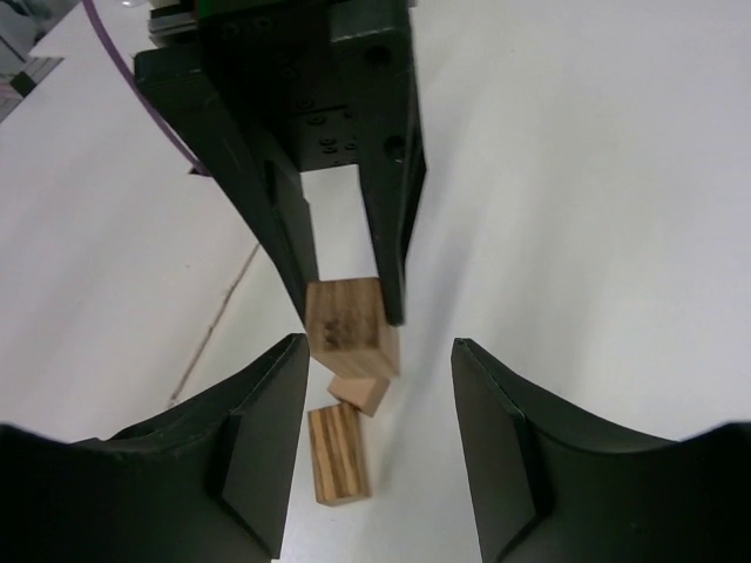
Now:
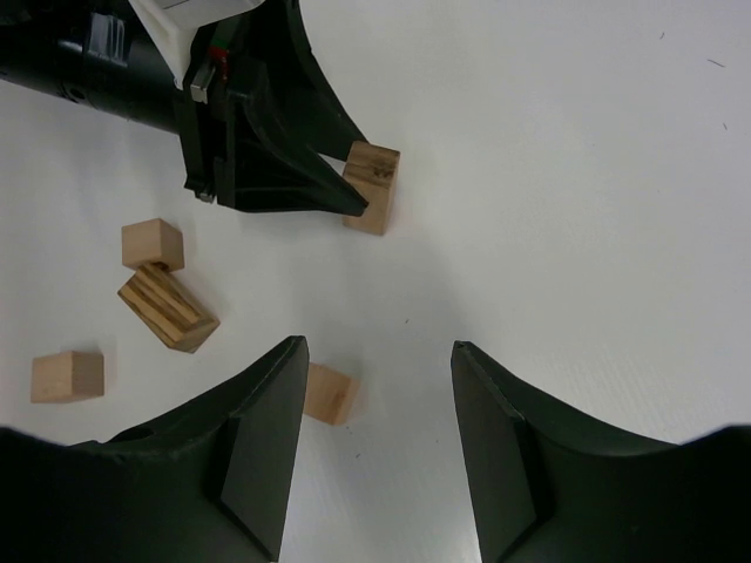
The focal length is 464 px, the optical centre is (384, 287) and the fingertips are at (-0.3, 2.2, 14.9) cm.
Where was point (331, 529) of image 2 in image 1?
out of view
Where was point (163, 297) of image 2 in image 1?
[341, 449]
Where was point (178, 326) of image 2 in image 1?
[337, 487]
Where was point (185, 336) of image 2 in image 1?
[336, 500]
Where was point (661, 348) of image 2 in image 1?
out of view
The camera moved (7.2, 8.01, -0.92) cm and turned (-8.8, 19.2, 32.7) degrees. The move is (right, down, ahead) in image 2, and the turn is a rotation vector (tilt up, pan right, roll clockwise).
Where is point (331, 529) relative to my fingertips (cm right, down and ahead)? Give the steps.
Same point in image 1: out of view, so can't triangulate
Estimated depth: about 28.0 cm
Right of the camera: about -3.2 cm
Down from the camera: about 14.8 cm
Offset = (right, down, depth) - fingertips = (-3.2, 14.8, 28.0) - (-0.3, 2.2, 14.9) = (-2.9, 12.6, 13.1) cm
Between the fingers? no
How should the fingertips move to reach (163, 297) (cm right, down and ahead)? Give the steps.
Same point in image 1: (341, 449)
Lens distortion: small
Corrected for the turn = (341, 449) rotated by (8.8, -19.2, -32.7) degrees = (267, 423)
Shift in y = 423 - 297 = 126 px
Pixels from centre = 423 - 287 = 136 px
Depth = (focal length * move down - pixels from centre * move ahead) / shift = (464 * 8.01 - 136 * (-0.92)) / 126 = (3716.64 - (-125.12)) / 126 = 3841.76 / 126 = 30.5 cm
Right of the camera = (x - centre x) * depth / focal length = (163 - 384) * 30.5 / 464 = -14.5 cm
Down from the camera = (y - centre y) * depth / focal length = (297 - 287) * 30.5 / 464 = 0.7 cm
Offset = (right, down, depth) - fingertips = (-14.5, 0.7, 30.5) - (-0.3, 2.2, 14.9) = (-14.2, -1.5, 15.6) cm
Between the fingers? no
